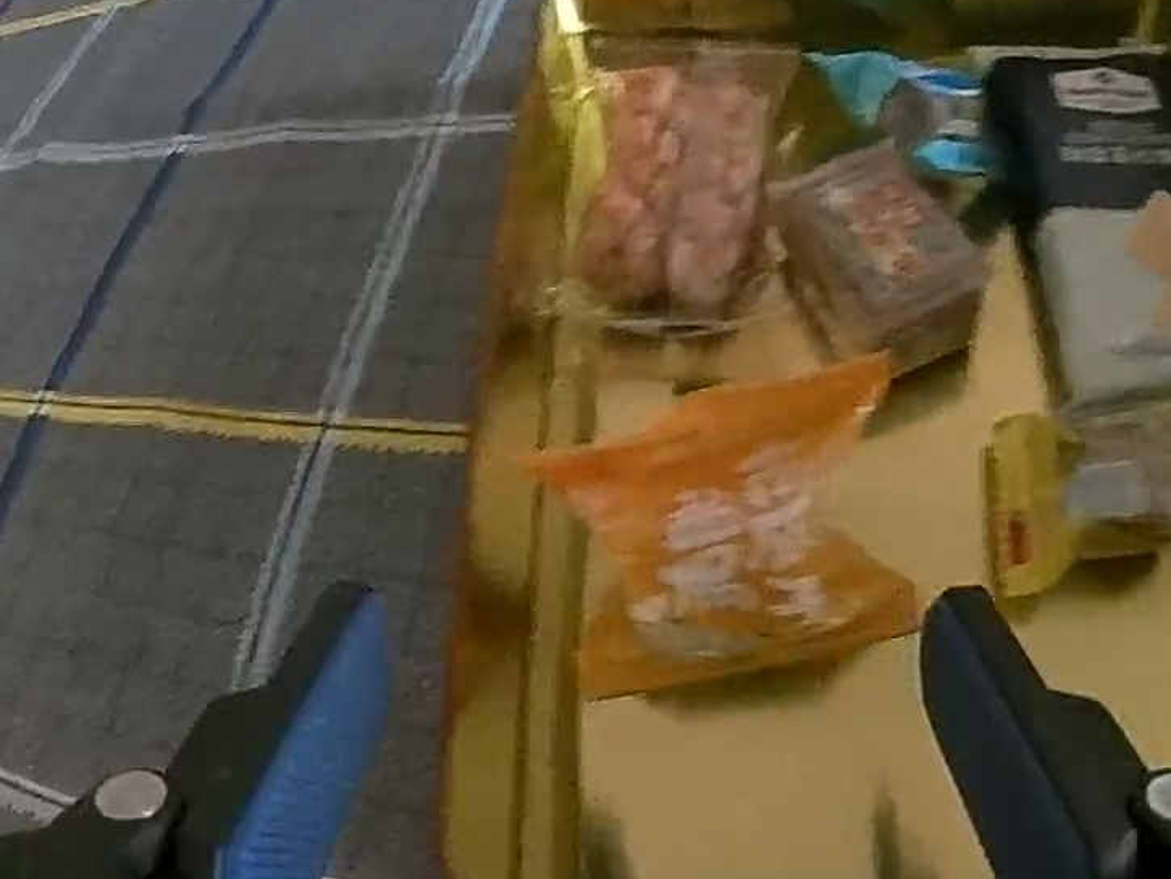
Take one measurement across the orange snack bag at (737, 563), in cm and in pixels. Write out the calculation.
Actual size ≈ 5.5 cm
Endpoints: (702, 389), (759, 668)
Size in pixels = √((759 − 702)² + (668 − 389)²) = 285 px
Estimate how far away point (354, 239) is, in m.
0.287
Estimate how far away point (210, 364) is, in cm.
26.7
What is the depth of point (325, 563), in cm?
22.4
